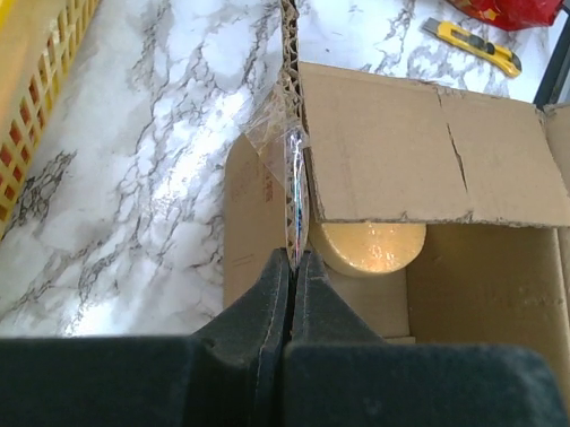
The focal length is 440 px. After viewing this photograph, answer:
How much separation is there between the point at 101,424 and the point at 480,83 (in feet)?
1.908

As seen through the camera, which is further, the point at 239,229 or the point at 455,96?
the point at 239,229

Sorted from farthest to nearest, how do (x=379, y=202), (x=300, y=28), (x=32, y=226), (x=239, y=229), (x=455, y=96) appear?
(x=300, y=28)
(x=32, y=226)
(x=239, y=229)
(x=455, y=96)
(x=379, y=202)

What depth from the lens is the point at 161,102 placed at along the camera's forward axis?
40.2 cm

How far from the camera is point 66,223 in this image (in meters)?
0.363

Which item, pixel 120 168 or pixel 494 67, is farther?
pixel 494 67

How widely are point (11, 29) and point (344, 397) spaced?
0.792 ft

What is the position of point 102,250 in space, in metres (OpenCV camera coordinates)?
(-0.146, 0.029, 0.367)

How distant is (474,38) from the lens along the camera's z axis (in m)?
0.523

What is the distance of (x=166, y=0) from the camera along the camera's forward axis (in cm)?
42.1

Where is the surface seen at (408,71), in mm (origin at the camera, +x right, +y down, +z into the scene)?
(142, -162, 493)

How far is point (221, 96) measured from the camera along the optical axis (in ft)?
1.379

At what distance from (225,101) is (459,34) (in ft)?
1.000

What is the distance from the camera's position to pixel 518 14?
52.6 centimetres

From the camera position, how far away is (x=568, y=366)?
26.3cm

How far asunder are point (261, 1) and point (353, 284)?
30.1 cm

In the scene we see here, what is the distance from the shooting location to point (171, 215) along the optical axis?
15.28 inches
